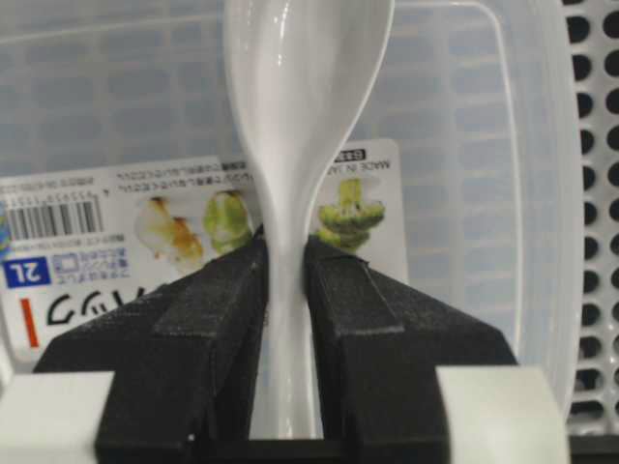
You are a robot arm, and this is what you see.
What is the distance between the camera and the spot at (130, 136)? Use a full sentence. Relative to the camera, the spot at (130, 136) sits at a depth of 166 mm.
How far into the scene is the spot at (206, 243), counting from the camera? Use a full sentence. Measured from the camera, the spot at (206, 243) is 170 mm away.
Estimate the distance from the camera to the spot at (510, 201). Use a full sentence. The distance from the camera to the spot at (510, 201) is 171 mm.
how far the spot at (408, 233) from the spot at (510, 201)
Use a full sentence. The direct distance between the spot at (408, 233) and the spot at (510, 201) works out to 30 mm.
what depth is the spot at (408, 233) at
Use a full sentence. The camera sees the spot at (408, 233) at a depth of 172 mm.
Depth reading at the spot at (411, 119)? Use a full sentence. The depth of the spot at (411, 119) is 166 mm.
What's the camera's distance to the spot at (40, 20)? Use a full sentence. The scene depth at the spot at (40, 20) is 161 mm.
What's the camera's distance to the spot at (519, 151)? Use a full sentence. The estimated depth of the spot at (519, 151) from the camera is 169 mm.
